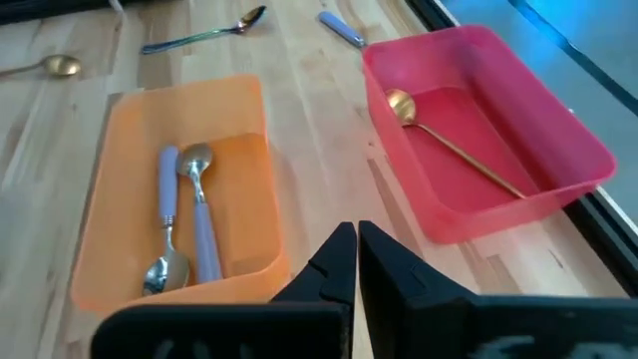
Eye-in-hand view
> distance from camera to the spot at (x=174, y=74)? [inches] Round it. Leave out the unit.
16
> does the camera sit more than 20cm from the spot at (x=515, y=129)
yes
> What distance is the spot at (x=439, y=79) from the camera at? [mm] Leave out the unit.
340
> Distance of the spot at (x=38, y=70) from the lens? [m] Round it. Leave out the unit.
0.42
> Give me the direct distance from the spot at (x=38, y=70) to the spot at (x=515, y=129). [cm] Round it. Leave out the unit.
57
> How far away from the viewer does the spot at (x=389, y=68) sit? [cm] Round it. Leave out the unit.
32
